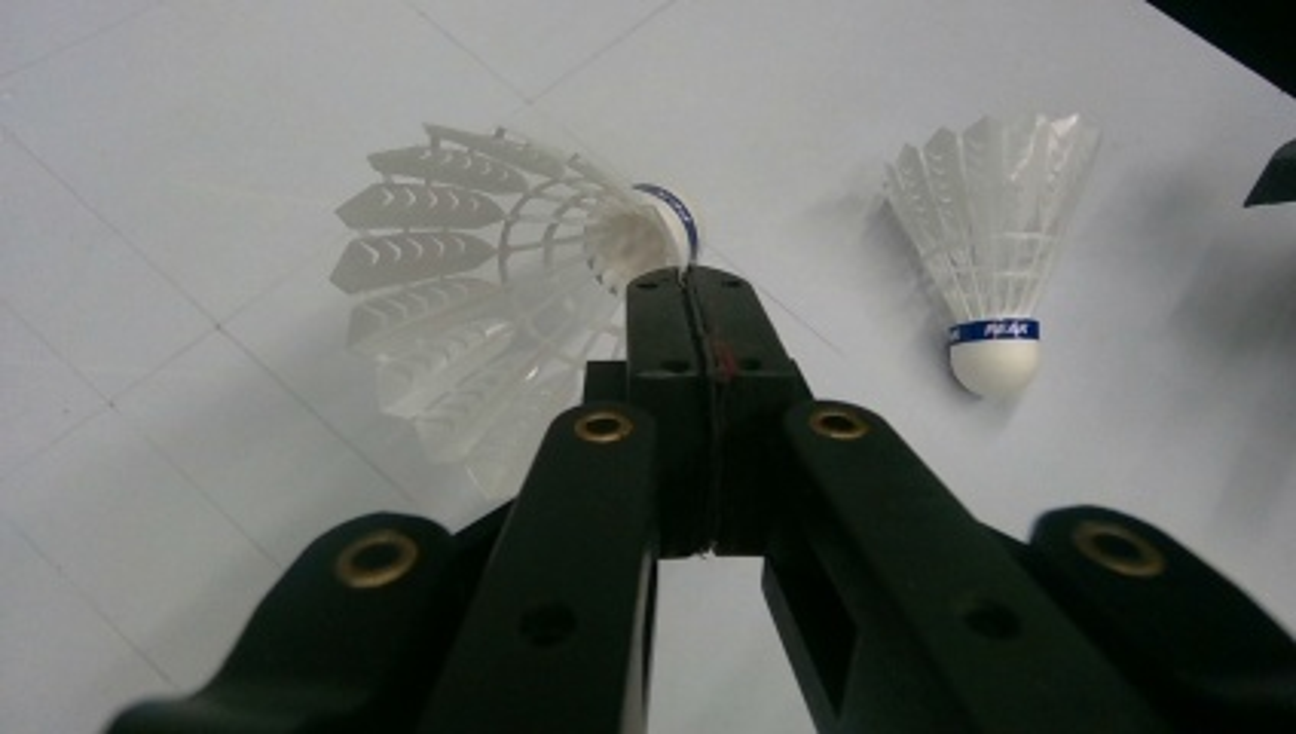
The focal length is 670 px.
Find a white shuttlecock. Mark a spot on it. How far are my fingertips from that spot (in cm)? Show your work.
Where the fingertips would meet: at (678, 339), depth ~ 10.8 cm
White shuttlecock: at (982, 191), depth ~ 19.4 cm
Forward = object depth - fingertip depth = 19.4 - 10.8 = 8.6 cm
Right of the fingertips ~ 9.3 cm
Down from the fingertips ~ -4.7 cm
Straight-line distance = sqrt(forward**2 + right**2 + down**2) = sqrt(8.6**2 + 9.3**2 + (-4.7)**2) = 13.5 cm
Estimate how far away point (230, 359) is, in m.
0.174
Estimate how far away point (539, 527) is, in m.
0.064
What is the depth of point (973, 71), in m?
0.283
